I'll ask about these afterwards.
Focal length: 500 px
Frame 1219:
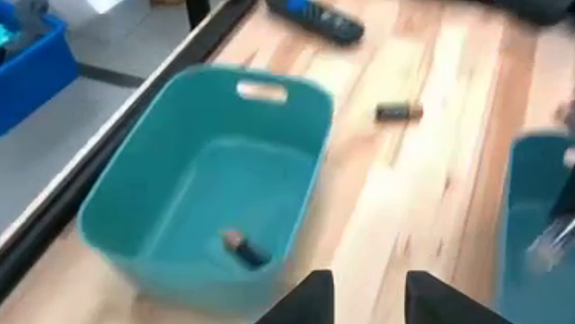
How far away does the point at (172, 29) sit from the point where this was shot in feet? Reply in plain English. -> 7.4 ft from the camera.
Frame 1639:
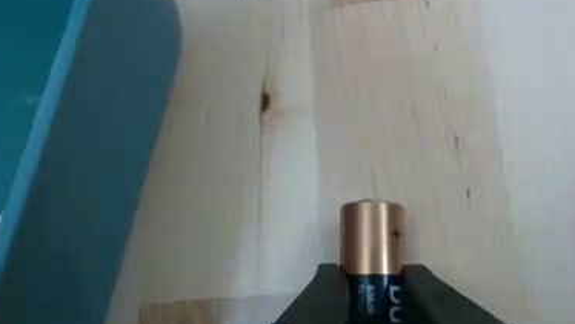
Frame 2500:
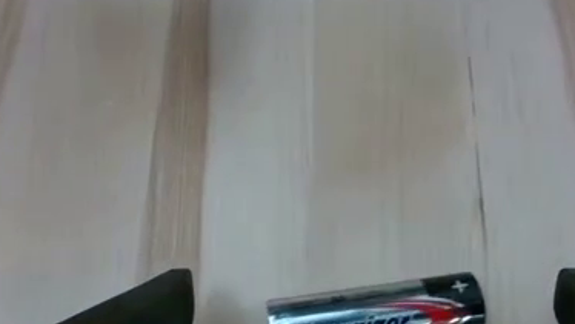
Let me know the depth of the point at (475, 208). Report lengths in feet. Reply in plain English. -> It's about 0.4 ft away.
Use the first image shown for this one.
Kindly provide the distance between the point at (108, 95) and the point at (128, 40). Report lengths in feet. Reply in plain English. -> roughly 1.2 ft
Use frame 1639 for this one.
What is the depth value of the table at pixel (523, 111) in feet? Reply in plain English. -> 0.4 ft from the camera.
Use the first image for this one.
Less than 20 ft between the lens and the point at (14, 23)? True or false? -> true
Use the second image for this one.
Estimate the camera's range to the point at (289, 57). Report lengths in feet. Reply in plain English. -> 0.5 ft from the camera.
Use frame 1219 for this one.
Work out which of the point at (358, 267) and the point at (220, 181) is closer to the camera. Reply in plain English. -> It's the point at (358, 267).
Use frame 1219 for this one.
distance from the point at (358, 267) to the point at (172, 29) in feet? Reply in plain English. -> Around 6.7 ft.
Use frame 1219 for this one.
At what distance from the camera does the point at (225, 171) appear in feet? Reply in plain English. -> 1.6 ft.
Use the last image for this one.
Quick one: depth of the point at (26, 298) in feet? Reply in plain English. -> 0.4 ft or so.
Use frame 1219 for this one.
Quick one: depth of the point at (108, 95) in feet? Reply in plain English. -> Depth: 6.5 ft.
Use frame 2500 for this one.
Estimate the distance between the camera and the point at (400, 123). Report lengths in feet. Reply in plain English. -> The camera is 0.5 ft from the point at (400, 123).
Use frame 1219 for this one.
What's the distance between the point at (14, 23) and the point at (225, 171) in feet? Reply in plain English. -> Approximately 6.3 ft.
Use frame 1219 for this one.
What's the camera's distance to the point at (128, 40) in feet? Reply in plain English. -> About 7.3 ft.
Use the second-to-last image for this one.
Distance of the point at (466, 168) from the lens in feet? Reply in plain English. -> Roughly 0.4 ft from the viewpoint.
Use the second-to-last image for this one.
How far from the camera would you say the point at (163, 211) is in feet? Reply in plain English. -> The point at (163, 211) sits about 0.4 ft away.
